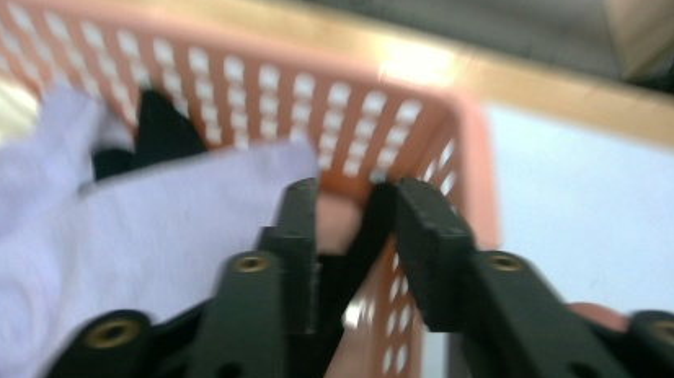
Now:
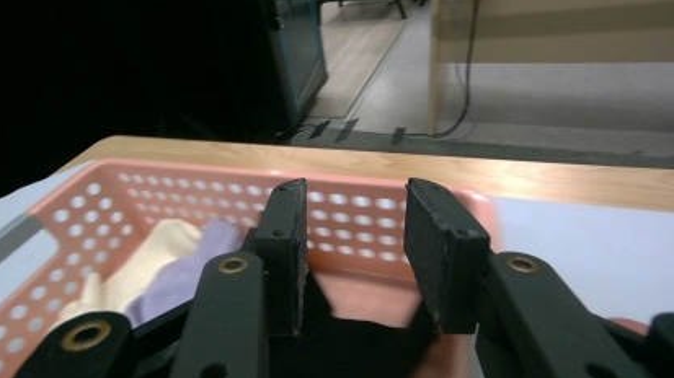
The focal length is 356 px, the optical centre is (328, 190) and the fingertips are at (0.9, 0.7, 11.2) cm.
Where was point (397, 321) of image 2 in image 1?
[332, 239]
